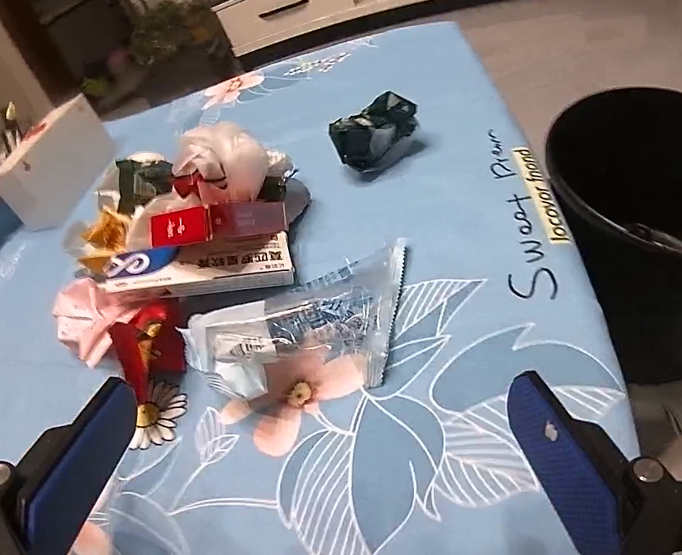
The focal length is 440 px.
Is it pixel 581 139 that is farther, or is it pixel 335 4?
pixel 335 4

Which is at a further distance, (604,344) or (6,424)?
(6,424)

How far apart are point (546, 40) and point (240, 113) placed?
1.265m

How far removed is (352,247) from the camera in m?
0.319

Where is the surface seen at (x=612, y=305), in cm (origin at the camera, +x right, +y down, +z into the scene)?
(19.5, 2.2, 27.7)

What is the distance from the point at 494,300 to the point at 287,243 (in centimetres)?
16.4

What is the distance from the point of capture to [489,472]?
0.193m

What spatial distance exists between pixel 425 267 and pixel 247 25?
184.1 centimetres

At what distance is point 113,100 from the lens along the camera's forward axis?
262.0 centimetres

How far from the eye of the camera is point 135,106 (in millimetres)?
2323

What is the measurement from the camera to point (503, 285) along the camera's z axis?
258 mm

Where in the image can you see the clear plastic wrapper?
(311,321)

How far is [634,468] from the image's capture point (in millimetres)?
64

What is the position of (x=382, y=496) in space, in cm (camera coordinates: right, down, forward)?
(2.1, 11.0, 20.2)

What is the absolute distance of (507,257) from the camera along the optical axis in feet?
0.882

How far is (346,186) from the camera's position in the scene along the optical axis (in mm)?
369

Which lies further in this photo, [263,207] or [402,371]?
[263,207]

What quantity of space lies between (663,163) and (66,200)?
2.435 ft
